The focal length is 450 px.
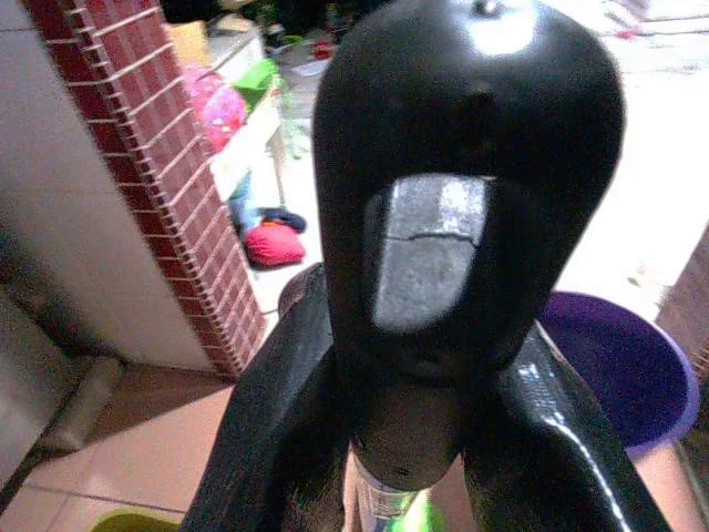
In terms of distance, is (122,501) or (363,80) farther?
(122,501)

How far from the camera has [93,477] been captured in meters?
0.89

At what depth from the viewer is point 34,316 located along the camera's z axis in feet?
3.10

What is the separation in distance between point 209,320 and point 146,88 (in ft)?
1.39

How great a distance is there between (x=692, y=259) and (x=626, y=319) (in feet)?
0.80

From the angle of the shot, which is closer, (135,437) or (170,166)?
(170,166)

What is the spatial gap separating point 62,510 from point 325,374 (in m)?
1.06

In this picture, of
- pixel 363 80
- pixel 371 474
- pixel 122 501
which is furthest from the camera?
pixel 122 501

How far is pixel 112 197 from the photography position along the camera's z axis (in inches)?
26.98

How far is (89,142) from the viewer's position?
0.62 metres

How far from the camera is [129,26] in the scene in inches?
23.05

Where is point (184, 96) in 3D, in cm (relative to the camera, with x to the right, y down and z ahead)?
(-26.9, -26.0, 71.8)

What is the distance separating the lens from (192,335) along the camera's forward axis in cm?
91.3

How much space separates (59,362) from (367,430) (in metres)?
1.04

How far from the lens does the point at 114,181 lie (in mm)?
659

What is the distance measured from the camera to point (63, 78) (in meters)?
0.56

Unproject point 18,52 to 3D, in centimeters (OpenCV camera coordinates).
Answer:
(-40.0, -24.8, 54.3)
